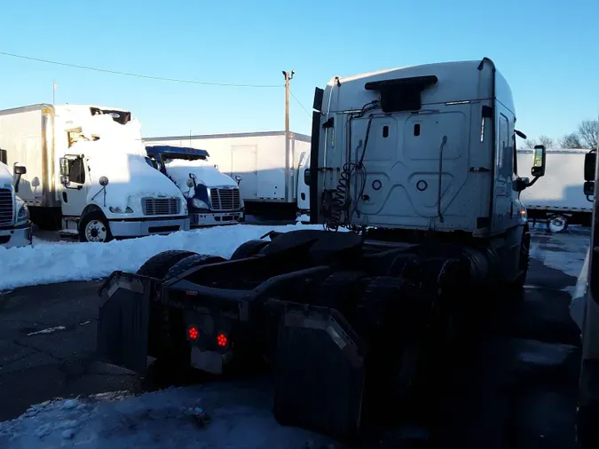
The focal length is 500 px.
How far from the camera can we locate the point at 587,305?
92.9 inches

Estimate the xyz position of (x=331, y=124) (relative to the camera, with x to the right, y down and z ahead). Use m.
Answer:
(0.43, -1.33, 6.70)

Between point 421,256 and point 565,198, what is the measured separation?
22059 mm

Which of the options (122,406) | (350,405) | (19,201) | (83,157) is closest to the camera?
(350,405)

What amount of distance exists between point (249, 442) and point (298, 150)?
64.4ft

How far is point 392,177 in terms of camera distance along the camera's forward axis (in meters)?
6.34

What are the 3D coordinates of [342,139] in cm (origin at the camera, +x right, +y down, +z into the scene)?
(57, -112, 664)

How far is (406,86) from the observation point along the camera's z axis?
20.4 feet

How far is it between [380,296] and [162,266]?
2264 mm

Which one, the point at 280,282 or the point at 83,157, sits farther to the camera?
the point at 83,157

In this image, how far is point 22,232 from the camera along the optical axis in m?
11.1

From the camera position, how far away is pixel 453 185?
236 inches

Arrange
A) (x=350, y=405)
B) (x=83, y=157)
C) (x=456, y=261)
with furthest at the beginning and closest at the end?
(x=83, y=157)
(x=456, y=261)
(x=350, y=405)

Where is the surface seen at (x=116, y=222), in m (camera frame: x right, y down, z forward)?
(-4.78, -0.06, 13.16)

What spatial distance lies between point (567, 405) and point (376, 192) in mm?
3228

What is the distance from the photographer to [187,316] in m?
4.02

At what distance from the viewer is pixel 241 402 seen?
13.3 ft

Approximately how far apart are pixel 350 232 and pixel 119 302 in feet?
8.00

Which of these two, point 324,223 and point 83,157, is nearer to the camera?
point 324,223

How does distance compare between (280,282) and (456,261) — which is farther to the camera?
(456,261)

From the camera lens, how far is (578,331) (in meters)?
6.54

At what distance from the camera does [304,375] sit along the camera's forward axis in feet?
10.9

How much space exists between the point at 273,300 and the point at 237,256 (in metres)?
1.99
